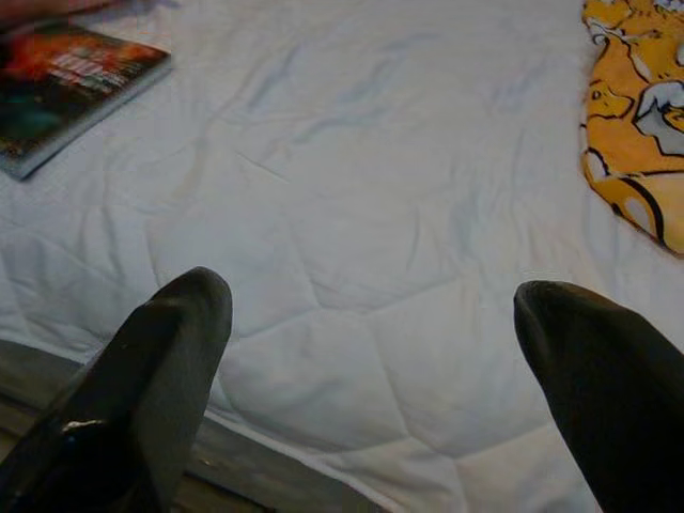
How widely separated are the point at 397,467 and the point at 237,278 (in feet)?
0.569

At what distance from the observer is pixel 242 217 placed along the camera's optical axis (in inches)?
13.68

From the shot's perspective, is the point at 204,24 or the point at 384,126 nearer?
the point at 384,126

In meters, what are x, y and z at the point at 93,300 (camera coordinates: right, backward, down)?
(-0.184, -0.322, 0.034)

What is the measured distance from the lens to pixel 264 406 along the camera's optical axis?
0.308m

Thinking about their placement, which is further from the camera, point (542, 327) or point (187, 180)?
point (187, 180)

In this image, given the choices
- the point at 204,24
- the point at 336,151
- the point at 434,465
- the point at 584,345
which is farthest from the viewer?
the point at 204,24

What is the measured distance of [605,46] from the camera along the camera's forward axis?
654 millimetres

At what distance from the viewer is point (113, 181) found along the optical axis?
1.157 ft

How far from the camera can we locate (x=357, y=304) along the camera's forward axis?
320mm

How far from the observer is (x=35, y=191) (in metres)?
0.344

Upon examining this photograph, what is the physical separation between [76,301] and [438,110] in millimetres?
404

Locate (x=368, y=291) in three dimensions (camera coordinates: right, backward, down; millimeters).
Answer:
(19, -325, 28)

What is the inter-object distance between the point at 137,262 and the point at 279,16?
430mm

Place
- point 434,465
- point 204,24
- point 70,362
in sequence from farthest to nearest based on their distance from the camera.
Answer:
point 204,24 → point 70,362 → point 434,465

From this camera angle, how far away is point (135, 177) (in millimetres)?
356

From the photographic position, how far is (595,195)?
16.91 inches

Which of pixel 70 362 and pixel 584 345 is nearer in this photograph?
pixel 584 345

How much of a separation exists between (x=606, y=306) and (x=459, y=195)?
0.334 m

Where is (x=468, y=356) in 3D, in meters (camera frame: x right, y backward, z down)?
(0.089, -0.306, 0.072)

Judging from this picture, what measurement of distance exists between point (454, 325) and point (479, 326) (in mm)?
18

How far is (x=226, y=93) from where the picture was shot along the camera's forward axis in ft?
1.479
